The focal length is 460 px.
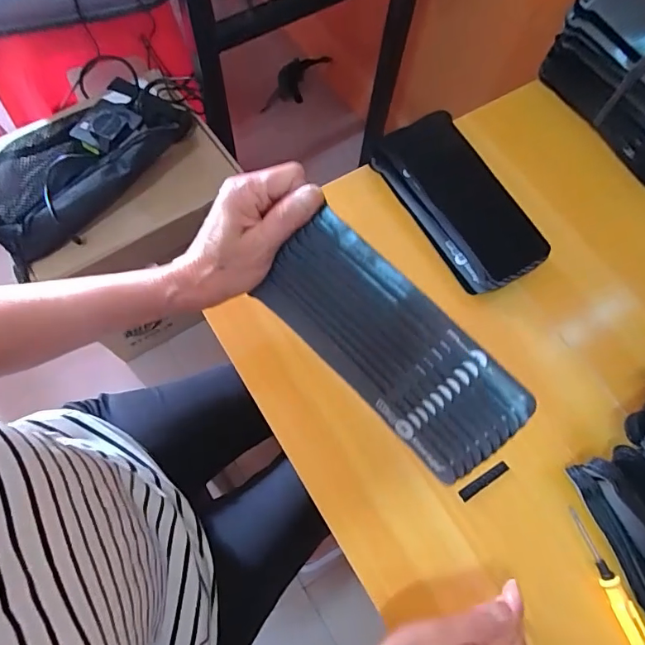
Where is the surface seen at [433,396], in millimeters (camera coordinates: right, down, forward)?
(68, 45, 282)

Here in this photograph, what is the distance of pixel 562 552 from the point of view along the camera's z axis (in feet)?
1.317

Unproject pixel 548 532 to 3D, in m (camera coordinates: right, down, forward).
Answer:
(0.201, 0.186, 0.408)

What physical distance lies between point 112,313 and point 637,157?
0.596 meters

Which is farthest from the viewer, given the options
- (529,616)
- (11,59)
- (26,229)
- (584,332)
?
(11,59)

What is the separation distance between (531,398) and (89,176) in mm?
611

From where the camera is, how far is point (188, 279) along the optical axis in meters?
0.300

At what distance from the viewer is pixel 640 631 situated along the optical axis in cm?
37.5

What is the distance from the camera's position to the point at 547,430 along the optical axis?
44.3cm

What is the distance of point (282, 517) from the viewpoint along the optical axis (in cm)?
46.8

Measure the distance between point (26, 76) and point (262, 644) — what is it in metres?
1.119

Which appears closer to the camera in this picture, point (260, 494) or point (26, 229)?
point (260, 494)

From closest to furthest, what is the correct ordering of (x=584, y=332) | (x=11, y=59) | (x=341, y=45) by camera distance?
(x=584, y=332) → (x=11, y=59) → (x=341, y=45)

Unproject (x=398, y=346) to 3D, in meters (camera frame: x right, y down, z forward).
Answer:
(0.048, 0.016, 0.293)

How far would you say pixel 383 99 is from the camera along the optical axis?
2.580ft

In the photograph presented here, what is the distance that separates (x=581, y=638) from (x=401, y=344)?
304mm

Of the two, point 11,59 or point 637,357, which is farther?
point 11,59

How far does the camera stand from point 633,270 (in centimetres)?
50.6

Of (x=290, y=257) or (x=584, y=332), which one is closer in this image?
(x=290, y=257)

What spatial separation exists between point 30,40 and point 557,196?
914 mm

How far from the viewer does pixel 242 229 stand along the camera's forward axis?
293 mm

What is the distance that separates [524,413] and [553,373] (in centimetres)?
22.8

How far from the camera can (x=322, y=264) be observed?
0.995 ft
